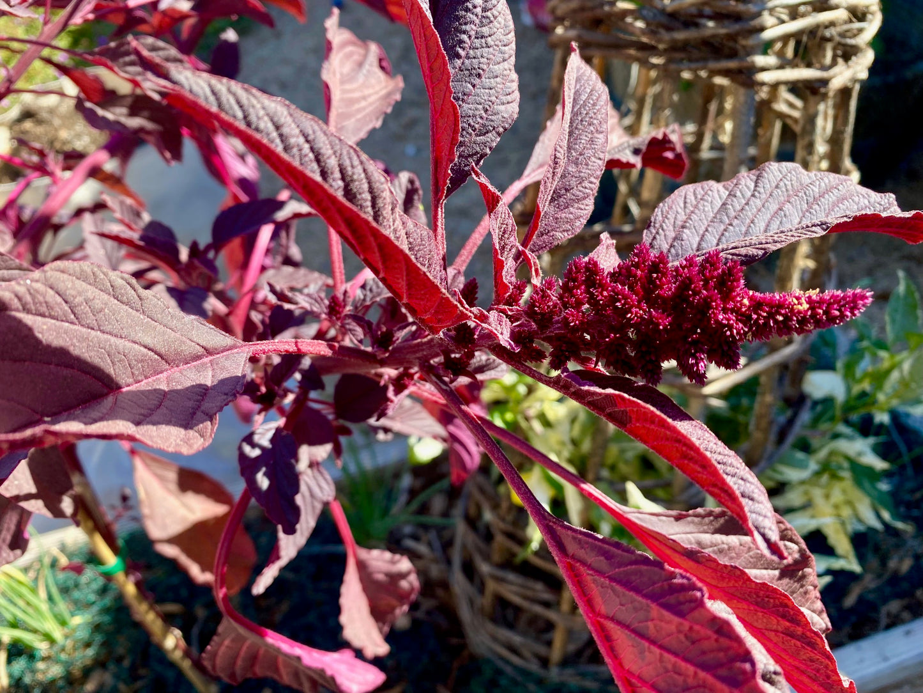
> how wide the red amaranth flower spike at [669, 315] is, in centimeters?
4.0 cm
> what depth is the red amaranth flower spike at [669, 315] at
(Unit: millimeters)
300 mm
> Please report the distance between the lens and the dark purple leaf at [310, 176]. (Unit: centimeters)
26.5 cm
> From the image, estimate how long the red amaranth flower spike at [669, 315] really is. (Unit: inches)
4.4 in
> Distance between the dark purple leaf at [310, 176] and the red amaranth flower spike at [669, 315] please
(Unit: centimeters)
12.0 cm
